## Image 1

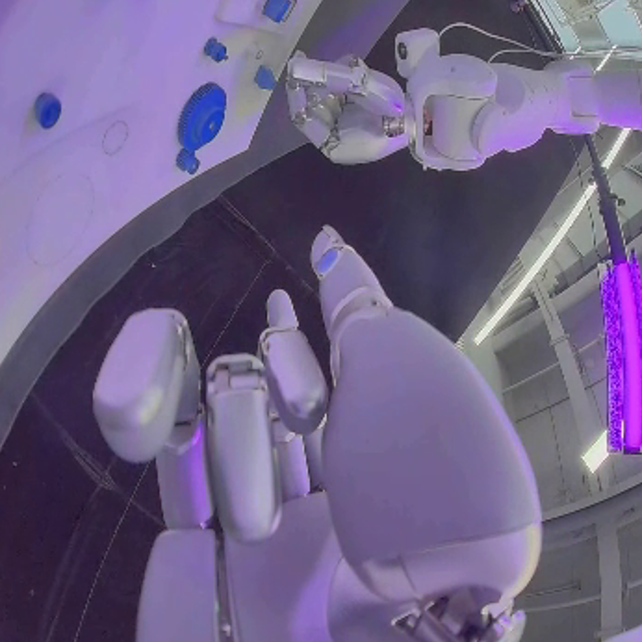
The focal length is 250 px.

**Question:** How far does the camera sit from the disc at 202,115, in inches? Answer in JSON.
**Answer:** {"estimate_in": 8.1}

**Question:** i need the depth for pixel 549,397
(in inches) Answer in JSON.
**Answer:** {"estimate_in": 72.1}

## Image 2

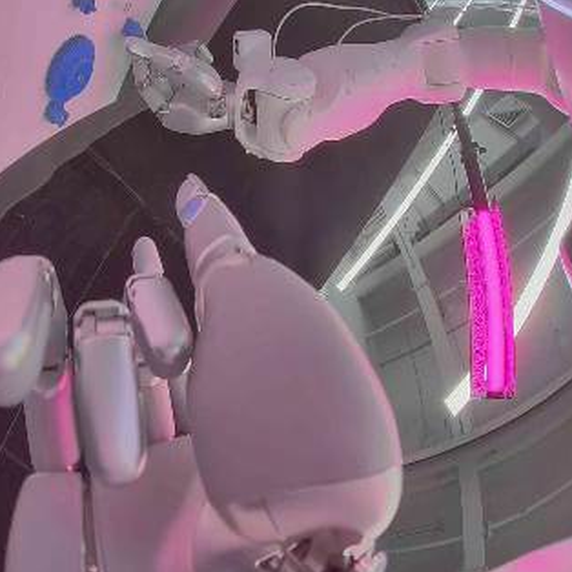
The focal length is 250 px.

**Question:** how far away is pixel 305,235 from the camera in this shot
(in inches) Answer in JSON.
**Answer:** {"estimate_in": 50.7}

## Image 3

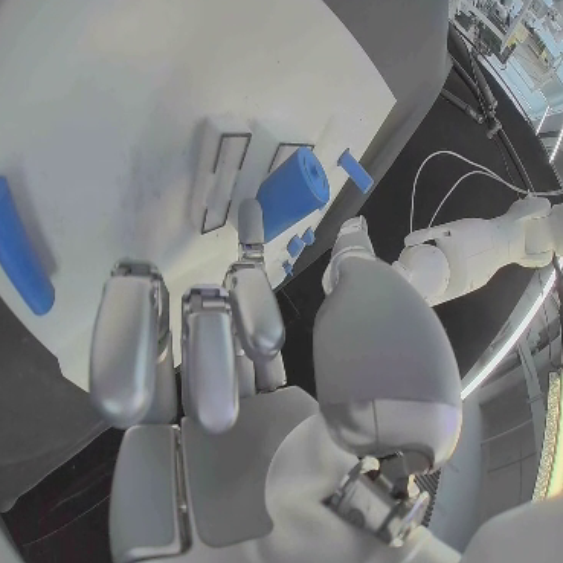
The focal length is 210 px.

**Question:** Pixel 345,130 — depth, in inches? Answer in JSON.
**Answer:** {"estimate_in": 7.3}

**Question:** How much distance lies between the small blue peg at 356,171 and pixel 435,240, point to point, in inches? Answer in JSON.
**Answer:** {"estimate_in": 9.1}

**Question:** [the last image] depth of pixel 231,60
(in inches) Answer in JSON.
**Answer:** {"estimate_in": 2.6}

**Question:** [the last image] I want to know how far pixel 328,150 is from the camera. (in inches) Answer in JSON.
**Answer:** {"estimate_in": 7.4}

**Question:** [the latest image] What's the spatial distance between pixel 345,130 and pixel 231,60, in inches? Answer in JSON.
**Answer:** {"estimate_in": 6.1}

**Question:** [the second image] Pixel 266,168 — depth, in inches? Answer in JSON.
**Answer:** {"estimate_in": 41.7}

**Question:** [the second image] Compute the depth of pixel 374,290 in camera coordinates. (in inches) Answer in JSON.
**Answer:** {"estimate_in": 125.1}

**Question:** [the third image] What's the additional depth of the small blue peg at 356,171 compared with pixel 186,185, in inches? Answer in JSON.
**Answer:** {"estimate_in": 4.0}

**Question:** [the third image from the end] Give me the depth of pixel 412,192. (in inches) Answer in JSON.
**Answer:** {"estimate_in": 38.7}

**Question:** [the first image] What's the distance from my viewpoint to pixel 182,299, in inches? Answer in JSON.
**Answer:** {"estimate_in": 30.8}

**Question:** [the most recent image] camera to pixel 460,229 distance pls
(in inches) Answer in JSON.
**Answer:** {"estimate_in": 11.3}

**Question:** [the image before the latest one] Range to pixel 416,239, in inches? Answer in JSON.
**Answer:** {"estimate_in": 121.5}

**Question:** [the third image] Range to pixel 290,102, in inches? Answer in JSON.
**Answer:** {"estimate_in": 4.3}

